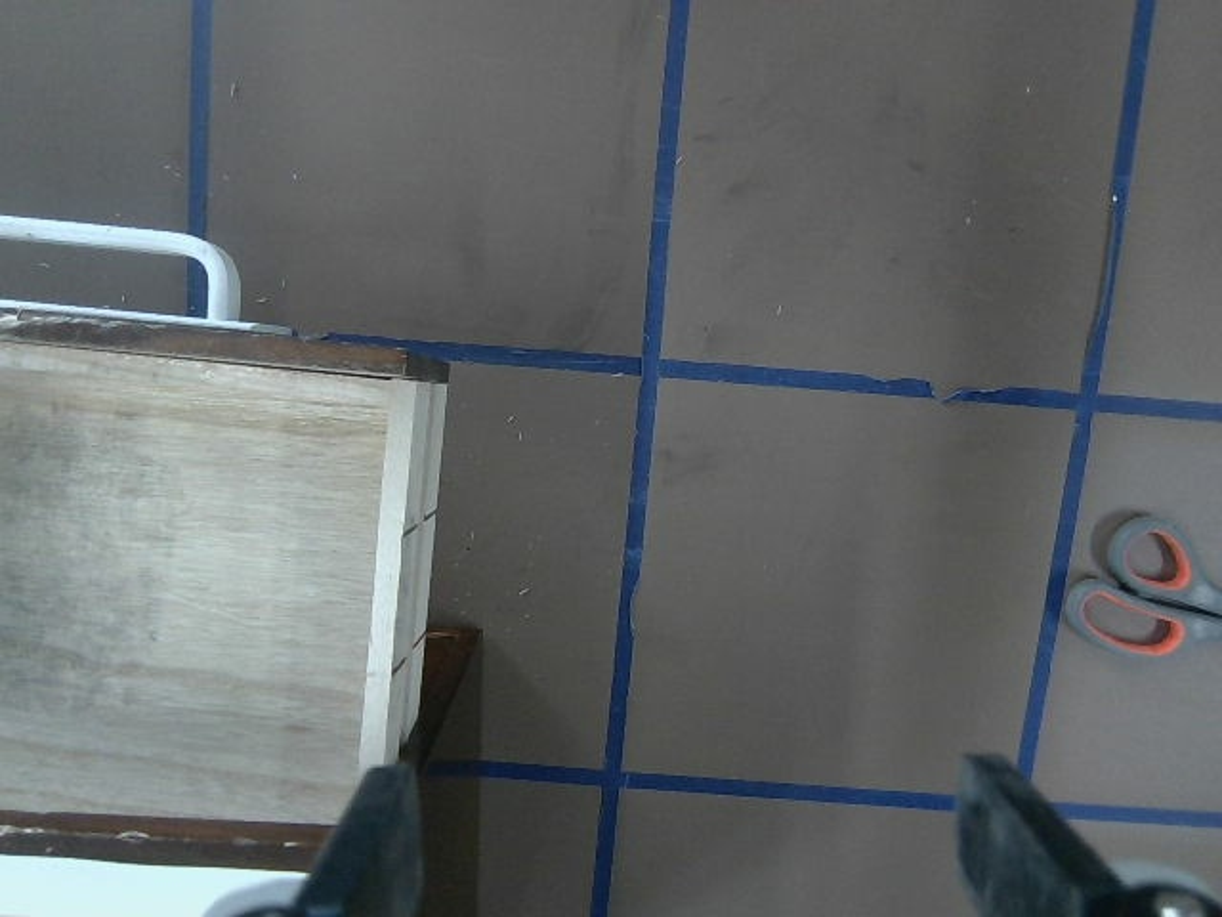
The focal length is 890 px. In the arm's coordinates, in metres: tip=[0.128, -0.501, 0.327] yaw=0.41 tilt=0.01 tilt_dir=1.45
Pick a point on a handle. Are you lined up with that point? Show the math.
Handle: at (1186, 587)
Going straight down, the gripper lands at: (637, 511)
Gap right in the image ≈ 0.303 m
Gap up in the image ≈ -0.048 m
Image right, in the arm's axes = (cos(yaw), sin(yaw)) = (cos(0.41), sin(0.41)) = (0.917, 0.399)
Image up, in the arm's axes = (-sin(yaw), cos(yaw)) = (-0.399, 0.917)
Move = gap right · image right + gap up · image up = 0.303 · (0.917, 0.399) + (-0.048) · (-0.399, 0.917) = (0.297, 0.077) m
Target = tip + move = (0.128, -0.501) + (0.297, 0.077) = (0.425, -0.424) m
Length of the move = √(0.297² + 0.077²) = 0.307 m
Lined up (within 0.02 m)? 0.307 ≥ 0.02, so no
